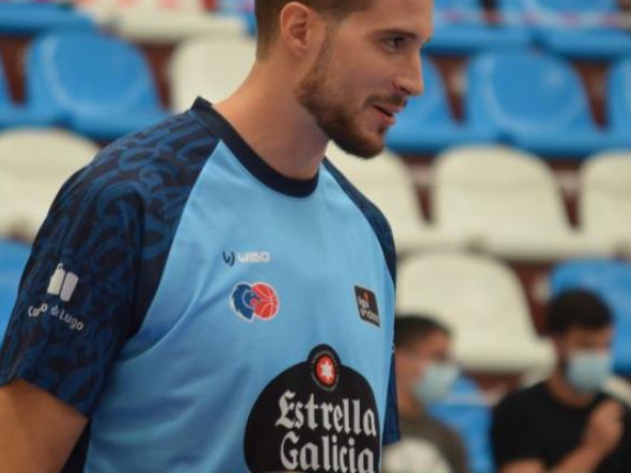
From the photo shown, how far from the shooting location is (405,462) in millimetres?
11847

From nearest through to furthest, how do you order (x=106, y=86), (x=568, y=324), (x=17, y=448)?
(x=17, y=448) < (x=568, y=324) < (x=106, y=86)

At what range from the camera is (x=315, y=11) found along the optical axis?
195 inches

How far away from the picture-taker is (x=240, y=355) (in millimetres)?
4755

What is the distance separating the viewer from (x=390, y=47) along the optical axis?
4.94m

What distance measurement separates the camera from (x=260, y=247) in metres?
4.89

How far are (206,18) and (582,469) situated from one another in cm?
487

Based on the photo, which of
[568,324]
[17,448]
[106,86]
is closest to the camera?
[17,448]

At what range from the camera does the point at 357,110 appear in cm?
491

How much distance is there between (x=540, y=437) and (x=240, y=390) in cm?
737

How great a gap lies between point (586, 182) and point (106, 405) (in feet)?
37.3

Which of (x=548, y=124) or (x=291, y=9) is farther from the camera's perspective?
(x=548, y=124)

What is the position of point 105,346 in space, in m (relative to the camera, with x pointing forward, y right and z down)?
(4.60, -0.27, 0.14)

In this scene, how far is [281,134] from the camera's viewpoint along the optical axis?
16.4 ft

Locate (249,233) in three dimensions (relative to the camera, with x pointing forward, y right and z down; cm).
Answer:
(490, -9, 0)

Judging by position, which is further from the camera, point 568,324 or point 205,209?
point 568,324

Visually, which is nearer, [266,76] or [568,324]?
[266,76]

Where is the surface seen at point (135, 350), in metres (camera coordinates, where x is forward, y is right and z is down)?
(4.71, -0.23, 0.15)

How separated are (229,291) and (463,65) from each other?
12.4 meters

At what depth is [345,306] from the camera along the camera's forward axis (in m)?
5.03

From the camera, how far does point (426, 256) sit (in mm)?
14420

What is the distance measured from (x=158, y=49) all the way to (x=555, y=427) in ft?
15.5

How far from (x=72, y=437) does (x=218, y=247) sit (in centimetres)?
35
